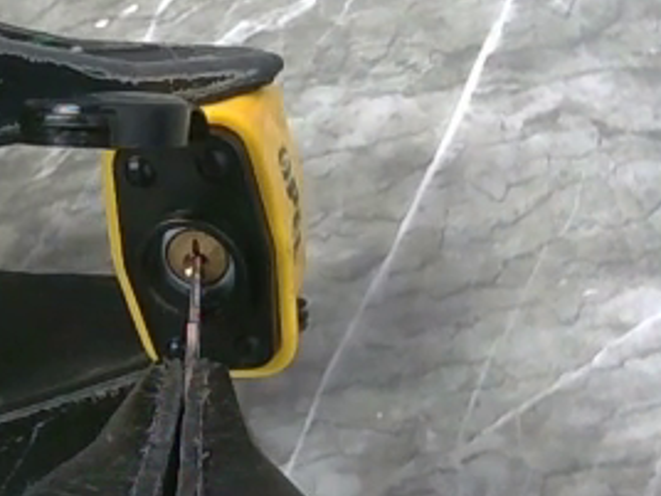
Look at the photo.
Checking pixel (53,430) against pixel (373,270), the farther from the camera turns out to be pixel (373,270).
Pixel (255,294) lies at roughly 16.6 cm from the camera.
Of pixel (610,119) and pixel (252,460), the shallower in depth is pixel (252,460).
The range from the camera to pixel (176,388) is 12.9 cm.
The distance between the lens and pixel (644,124) is 25.4 cm.
Going straight from pixel (255,294) to pixel (373,270) covers 8.5 cm.
